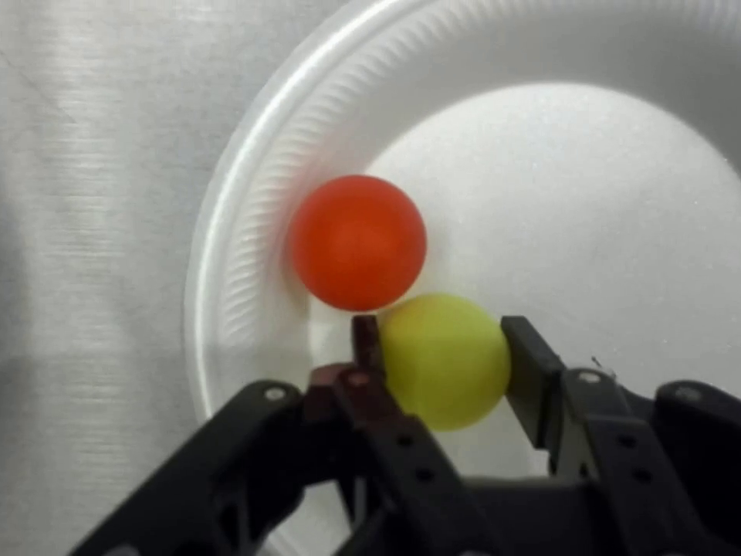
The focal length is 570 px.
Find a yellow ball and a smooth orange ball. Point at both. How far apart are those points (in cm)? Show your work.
Yellow ball: pixel (446, 371), depth: about 15.5 cm
Smooth orange ball: pixel (360, 243), depth: about 15.4 cm
Offset across the image: about 4.2 cm
Depth offset = 15.5 - 15.4 = 0.1 cm
Distance = sqrt(offset across the image^2 + depth offset^2) = sqrt(4.2^2 + 0.1^2) = 4.2 cm
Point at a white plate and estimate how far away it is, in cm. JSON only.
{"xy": [228, 254], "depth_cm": 16.3}
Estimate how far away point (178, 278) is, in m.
0.189
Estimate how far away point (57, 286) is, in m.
0.190
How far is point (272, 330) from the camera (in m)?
0.179
